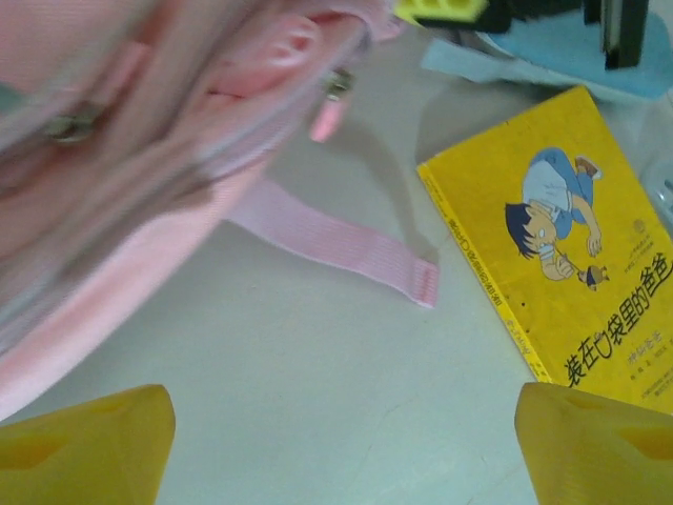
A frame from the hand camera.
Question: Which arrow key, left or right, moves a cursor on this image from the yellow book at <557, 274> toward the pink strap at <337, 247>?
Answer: left

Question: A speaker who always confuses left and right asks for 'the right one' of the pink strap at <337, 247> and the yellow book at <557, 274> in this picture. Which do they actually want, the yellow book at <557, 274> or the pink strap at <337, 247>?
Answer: the pink strap

